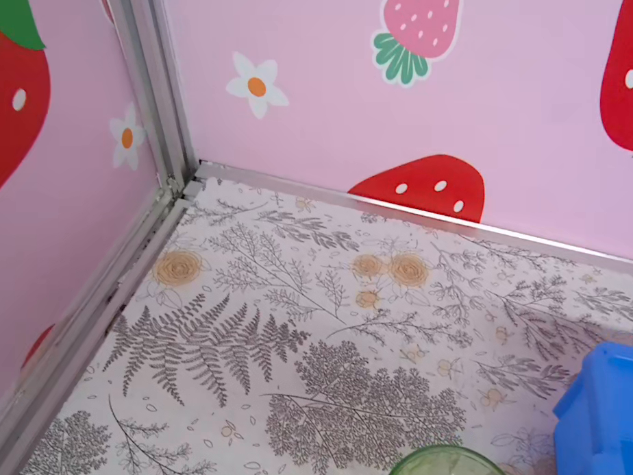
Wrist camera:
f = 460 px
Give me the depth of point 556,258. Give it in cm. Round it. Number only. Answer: 46
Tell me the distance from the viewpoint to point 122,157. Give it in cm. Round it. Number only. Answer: 51
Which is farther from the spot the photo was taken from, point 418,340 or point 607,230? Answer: point 607,230
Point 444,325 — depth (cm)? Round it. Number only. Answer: 41
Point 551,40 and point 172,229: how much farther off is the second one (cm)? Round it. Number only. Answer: 10
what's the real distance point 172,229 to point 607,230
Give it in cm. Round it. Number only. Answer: 47
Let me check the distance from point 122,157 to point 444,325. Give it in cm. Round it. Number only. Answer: 35
